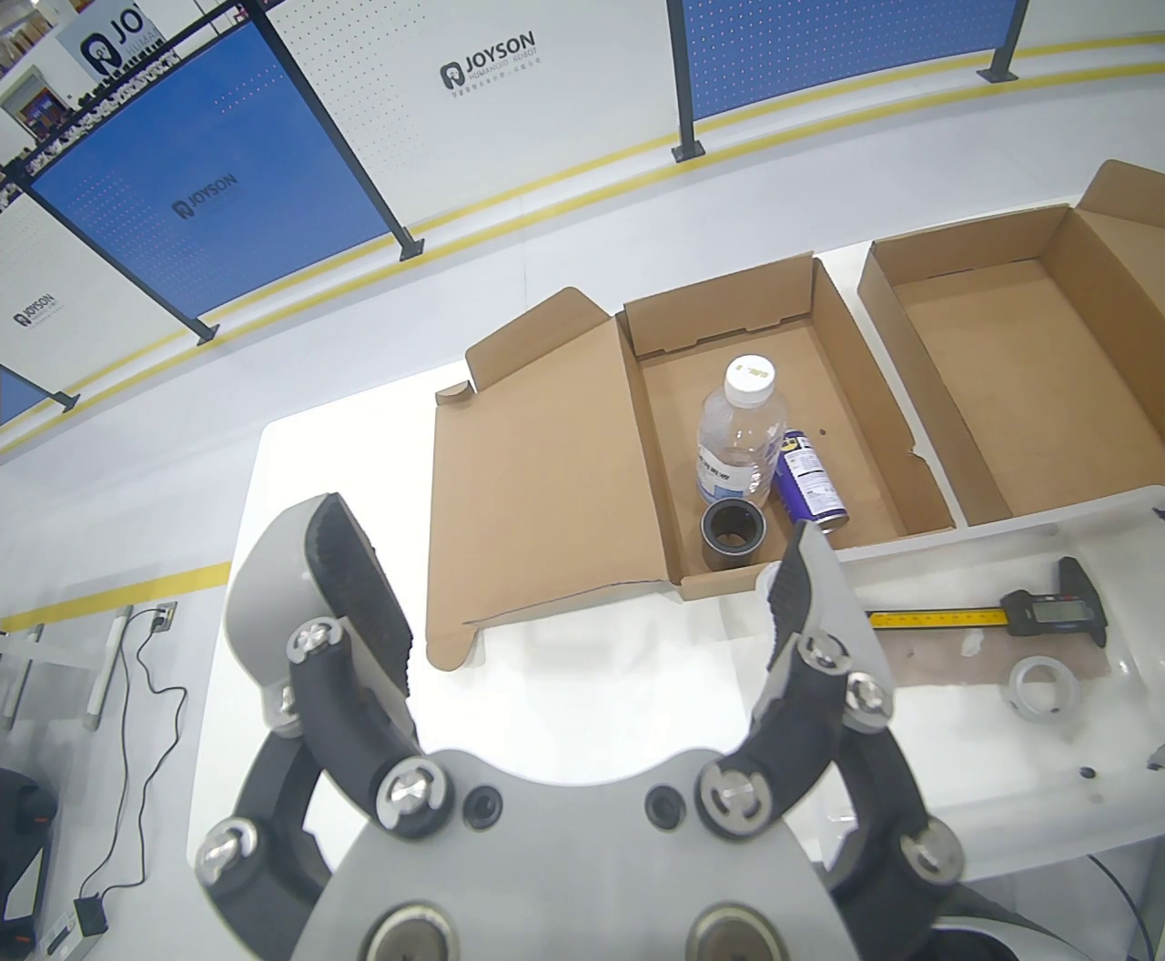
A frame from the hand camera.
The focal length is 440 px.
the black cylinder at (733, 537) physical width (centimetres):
5
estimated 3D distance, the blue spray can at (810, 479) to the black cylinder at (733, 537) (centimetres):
9
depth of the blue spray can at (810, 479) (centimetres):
37
